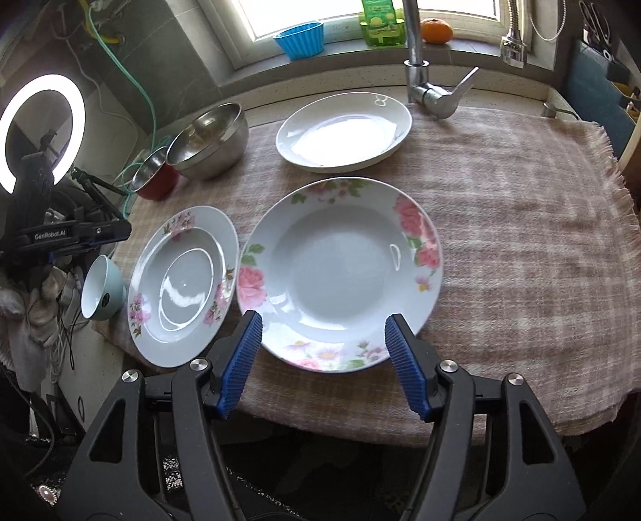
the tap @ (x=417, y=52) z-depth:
24.0 centimetres
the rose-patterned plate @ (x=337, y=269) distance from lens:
23.1 centimetres
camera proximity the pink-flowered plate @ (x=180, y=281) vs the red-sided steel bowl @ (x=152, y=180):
the pink-flowered plate
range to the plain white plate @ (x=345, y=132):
32.1 centimetres
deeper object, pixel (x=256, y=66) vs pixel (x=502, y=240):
pixel (x=256, y=66)
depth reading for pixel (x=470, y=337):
17.4 centimetres
